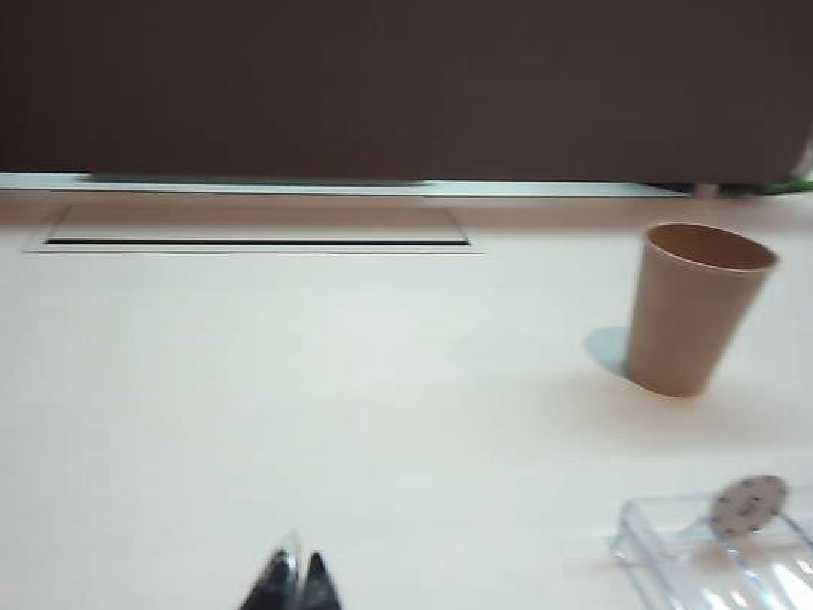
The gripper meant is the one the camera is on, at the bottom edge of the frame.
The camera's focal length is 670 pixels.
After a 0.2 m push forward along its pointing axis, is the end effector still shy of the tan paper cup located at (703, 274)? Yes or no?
yes
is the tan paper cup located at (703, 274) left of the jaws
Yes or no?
no
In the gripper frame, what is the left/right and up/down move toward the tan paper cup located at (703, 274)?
right by 0.196 m, down by 0.086 m
